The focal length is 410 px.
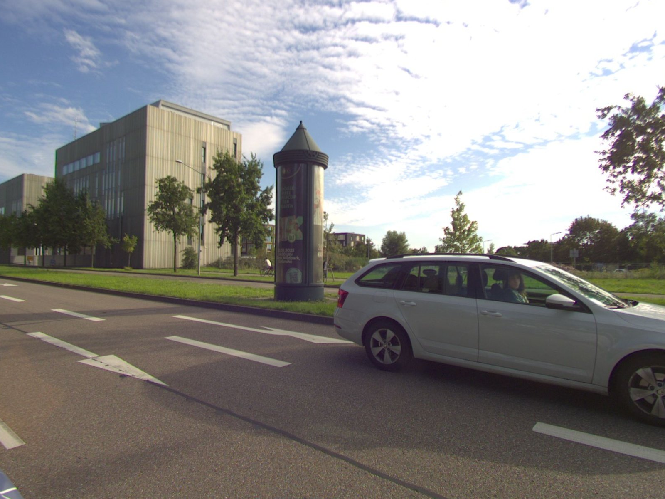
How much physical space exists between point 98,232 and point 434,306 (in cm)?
6758

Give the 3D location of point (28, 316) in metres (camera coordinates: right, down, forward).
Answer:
(-7.66, 1.62, 9.91)

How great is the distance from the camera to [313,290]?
12041mm

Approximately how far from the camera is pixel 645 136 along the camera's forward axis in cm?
1930

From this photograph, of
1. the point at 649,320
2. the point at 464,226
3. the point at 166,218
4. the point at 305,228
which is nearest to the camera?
the point at 649,320

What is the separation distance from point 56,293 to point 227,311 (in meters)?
9.83

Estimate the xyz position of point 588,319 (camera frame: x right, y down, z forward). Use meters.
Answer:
(2.38, 0.64, 4.07)

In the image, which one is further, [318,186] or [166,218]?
[166,218]

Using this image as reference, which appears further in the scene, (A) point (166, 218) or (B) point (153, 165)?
(B) point (153, 165)

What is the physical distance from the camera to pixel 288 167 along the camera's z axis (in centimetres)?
1210

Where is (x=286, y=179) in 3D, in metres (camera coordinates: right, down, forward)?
(-1.38, -2.02, 12.14)

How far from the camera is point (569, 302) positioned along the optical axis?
4.19 m

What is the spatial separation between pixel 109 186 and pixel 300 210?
215 ft

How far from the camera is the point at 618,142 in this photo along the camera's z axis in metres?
17.7

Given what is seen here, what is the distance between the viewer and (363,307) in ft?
18.0

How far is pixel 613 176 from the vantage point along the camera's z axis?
20.4m

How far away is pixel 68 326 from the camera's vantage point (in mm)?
8427

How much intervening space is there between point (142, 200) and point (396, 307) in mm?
61242

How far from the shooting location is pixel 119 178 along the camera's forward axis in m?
64.1

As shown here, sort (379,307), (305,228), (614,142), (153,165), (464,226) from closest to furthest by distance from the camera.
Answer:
(379,307) < (305,228) < (614,142) < (464,226) < (153,165)

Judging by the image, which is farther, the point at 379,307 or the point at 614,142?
the point at 614,142

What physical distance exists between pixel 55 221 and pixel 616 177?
62972mm

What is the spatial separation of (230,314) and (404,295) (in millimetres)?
6315
